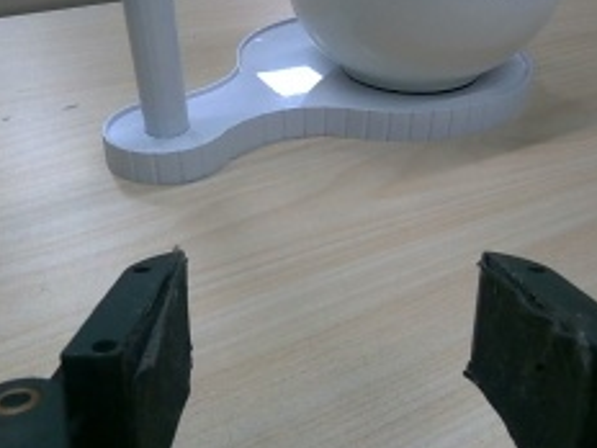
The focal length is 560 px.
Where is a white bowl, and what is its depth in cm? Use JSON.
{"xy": [407, 19], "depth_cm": 23.2}
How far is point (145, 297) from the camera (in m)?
0.082
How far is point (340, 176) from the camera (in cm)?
24.1
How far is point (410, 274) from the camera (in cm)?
19.0
